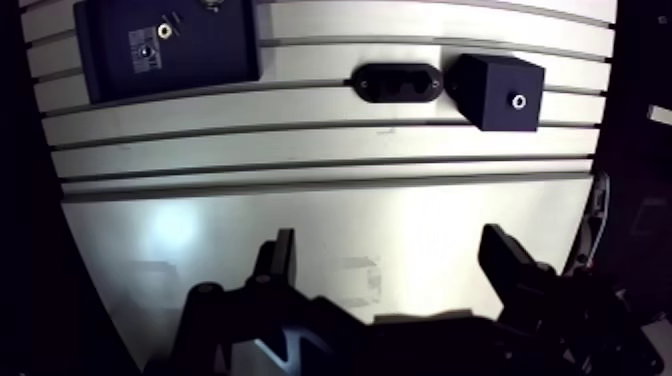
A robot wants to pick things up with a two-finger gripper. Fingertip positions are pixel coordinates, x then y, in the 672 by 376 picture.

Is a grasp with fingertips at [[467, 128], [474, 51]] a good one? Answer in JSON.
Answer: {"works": true}

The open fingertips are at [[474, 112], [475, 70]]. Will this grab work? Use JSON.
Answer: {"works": false, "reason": "too_narrow"}

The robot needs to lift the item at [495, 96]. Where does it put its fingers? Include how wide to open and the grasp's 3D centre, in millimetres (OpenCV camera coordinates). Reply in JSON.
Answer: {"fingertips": [[472, 129], [489, 54]], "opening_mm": 87, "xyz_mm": [175, -109, 384]}

